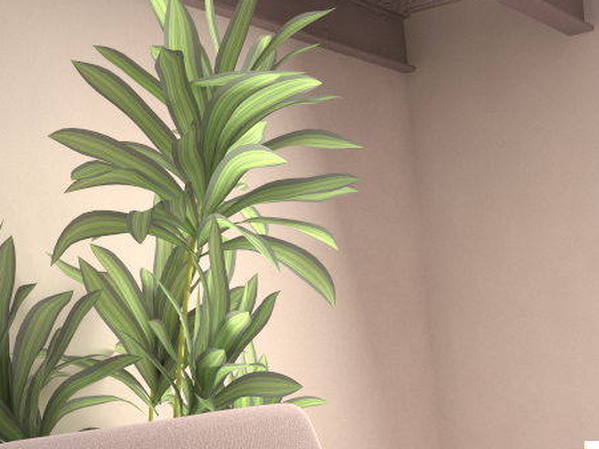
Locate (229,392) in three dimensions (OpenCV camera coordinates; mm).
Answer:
(-141, 329, 2421)

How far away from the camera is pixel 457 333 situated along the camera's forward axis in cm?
451

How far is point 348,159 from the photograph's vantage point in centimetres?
425

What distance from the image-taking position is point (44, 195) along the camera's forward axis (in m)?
3.06

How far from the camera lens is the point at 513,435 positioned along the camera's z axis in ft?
14.3

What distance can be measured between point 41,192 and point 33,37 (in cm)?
36

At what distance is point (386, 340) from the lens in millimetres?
4291

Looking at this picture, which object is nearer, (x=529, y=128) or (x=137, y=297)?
(x=137, y=297)

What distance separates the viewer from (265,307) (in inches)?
92.8

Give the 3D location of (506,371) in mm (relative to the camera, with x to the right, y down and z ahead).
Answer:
(753, 520, 4390)

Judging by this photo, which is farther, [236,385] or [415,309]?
[415,309]

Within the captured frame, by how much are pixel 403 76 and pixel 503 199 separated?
602 millimetres

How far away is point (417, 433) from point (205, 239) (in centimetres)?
204

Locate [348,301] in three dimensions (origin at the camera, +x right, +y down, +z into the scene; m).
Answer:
(0.16, 0.26, 4.12)

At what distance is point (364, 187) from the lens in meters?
4.31

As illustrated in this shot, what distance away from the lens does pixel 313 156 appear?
408 cm

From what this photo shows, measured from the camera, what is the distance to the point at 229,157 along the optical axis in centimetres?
245

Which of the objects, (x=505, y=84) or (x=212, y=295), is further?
(x=505, y=84)

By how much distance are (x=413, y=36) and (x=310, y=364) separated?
4.63 ft

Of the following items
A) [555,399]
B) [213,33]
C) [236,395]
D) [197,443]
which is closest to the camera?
[197,443]

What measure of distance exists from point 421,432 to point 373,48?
1356 millimetres

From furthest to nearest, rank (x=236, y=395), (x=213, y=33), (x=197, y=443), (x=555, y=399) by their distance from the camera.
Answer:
(x=555, y=399)
(x=213, y=33)
(x=236, y=395)
(x=197, y=443)

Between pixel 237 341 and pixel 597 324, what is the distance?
2.20 m
